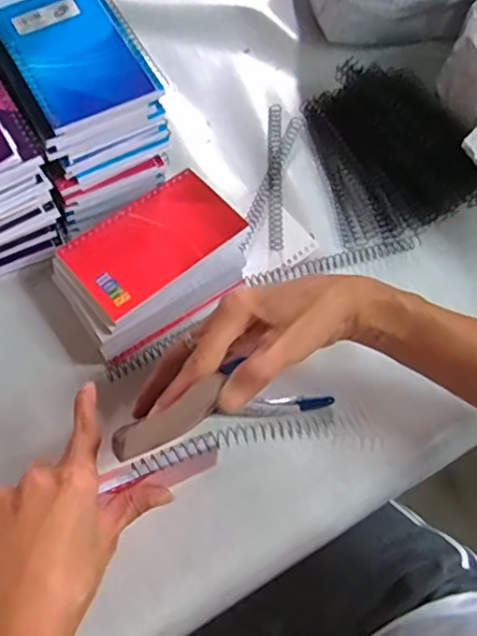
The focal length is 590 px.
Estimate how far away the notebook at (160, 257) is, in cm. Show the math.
Endpoints: (79, 293), (216, 194)
Physical size: about 13.0 cm
Size in pixels = sqrt((216 - 79)^2 + (293 - 194)^2) = 169 px
Depth = focal length * physical size / size in pixels = 590 * 13.0 / 169 = 45.4 cm
